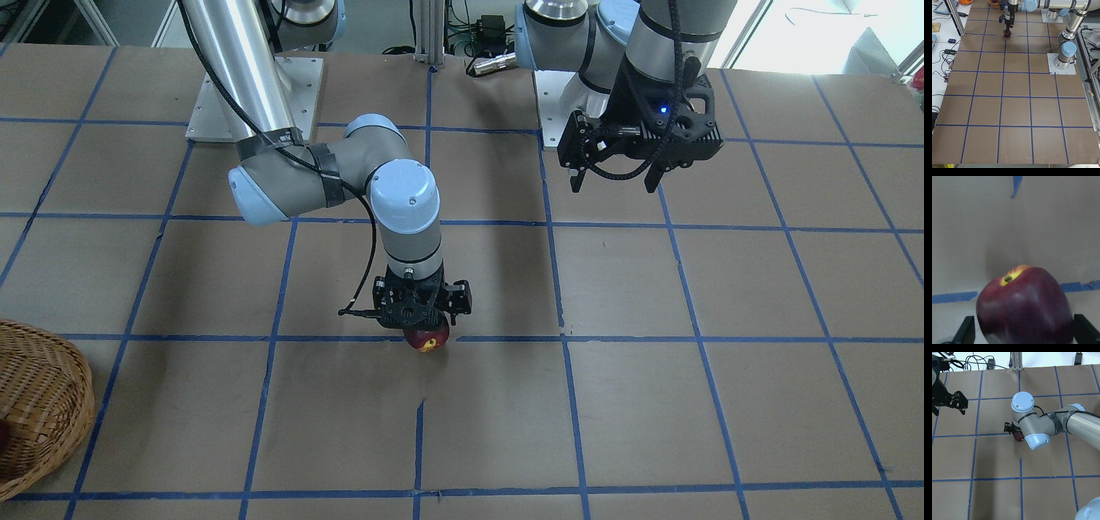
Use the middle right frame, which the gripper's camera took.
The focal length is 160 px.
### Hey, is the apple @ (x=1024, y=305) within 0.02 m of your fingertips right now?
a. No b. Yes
a.

